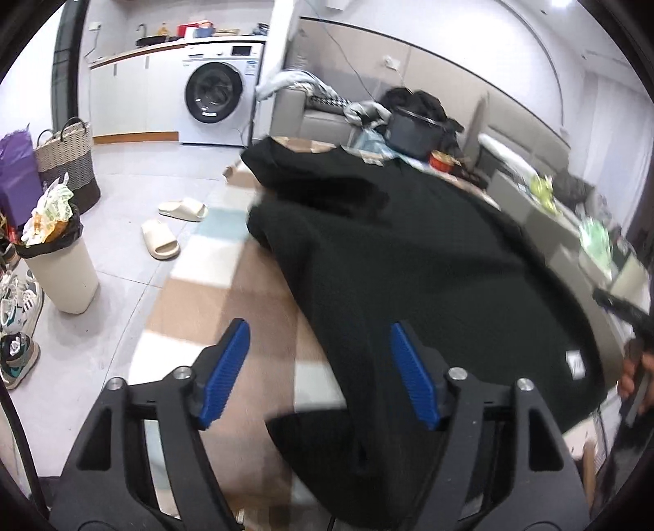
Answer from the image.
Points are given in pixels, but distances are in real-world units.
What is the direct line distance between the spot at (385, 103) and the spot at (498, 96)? Best guess: 1.65 metres.
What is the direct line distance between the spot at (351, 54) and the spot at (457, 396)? Best guess: 2.74 metres.
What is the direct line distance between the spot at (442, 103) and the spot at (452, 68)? Best guess: 0.48 metres.
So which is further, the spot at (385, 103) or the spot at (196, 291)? The spot at (385, 103) lies farther out.
